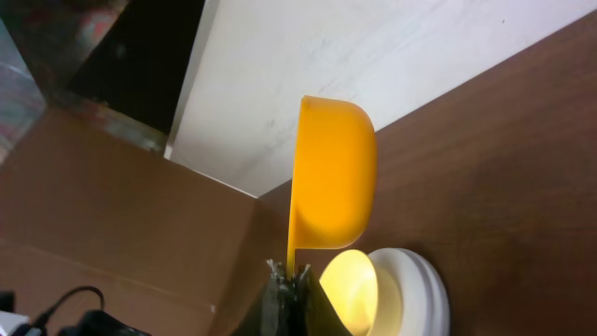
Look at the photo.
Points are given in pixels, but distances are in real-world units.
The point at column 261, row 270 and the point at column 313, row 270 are 10.9 in apart.
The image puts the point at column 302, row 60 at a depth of 20.0 in.
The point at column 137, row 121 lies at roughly 42.5 in from the camera.
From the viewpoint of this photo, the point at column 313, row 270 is 23.2 in away.
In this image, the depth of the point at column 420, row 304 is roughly 12.0 in.
